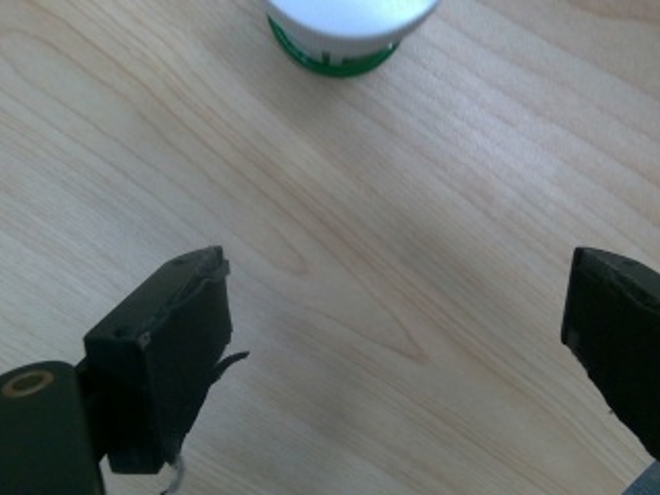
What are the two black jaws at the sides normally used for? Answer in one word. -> Gripping
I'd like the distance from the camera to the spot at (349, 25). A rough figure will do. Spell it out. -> Seven centimetres.
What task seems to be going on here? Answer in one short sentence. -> An open gripper seems to be approaching a white and green object on a wood-grain surface, perhaps to pick it up.
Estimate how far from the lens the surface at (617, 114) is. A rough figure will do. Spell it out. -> Thirteen centimetres.
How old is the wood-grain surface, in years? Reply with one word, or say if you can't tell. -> Unknown
